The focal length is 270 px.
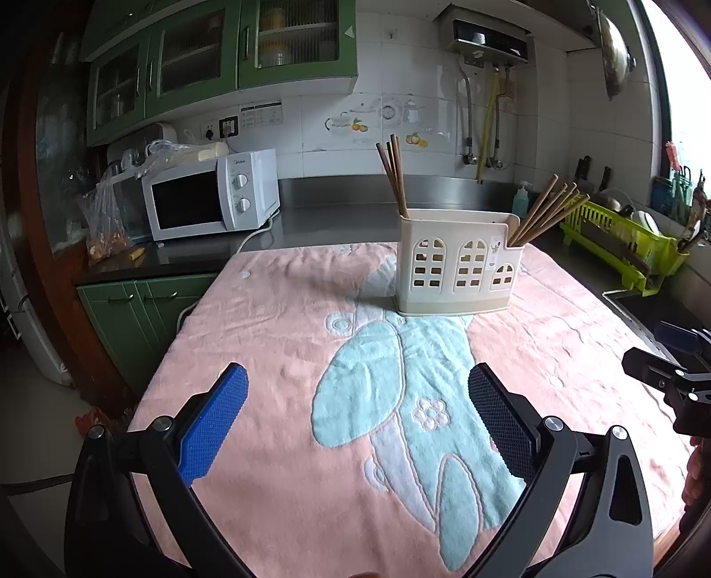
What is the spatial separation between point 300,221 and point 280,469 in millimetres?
800

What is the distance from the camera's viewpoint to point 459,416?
245mm

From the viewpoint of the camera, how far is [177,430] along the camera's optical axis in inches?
2.40

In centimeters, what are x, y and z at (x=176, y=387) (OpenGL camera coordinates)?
(-22.3, -12.2, -26.6)

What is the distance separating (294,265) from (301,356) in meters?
0.27

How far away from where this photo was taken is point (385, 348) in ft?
1.11

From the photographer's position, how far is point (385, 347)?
0.34 metres

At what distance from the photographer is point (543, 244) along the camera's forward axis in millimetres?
728

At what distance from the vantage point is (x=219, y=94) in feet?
2.00

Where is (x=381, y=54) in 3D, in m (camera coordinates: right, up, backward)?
(0.094, 0.956, -0.823)

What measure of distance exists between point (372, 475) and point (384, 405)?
0.265 feet

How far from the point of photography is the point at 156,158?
0.65 meters

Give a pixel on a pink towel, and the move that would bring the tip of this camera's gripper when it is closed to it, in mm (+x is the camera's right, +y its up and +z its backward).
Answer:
[276, 338], offset (-111, -34, -224)

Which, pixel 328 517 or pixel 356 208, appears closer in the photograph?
pixel 328 517

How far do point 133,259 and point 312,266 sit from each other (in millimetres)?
667

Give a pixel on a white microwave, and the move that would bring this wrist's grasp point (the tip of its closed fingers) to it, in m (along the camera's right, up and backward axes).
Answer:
[209,200], offset (-0.464, 0.305, -0.605)

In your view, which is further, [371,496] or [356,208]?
[356,208]

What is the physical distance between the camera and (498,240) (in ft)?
1.12

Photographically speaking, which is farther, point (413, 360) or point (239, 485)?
point (413, 360)
